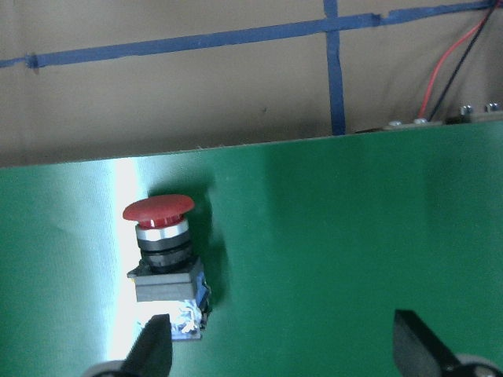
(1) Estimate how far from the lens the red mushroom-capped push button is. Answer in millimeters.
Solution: 200 mm
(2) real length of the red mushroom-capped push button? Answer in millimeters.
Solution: 39 mm
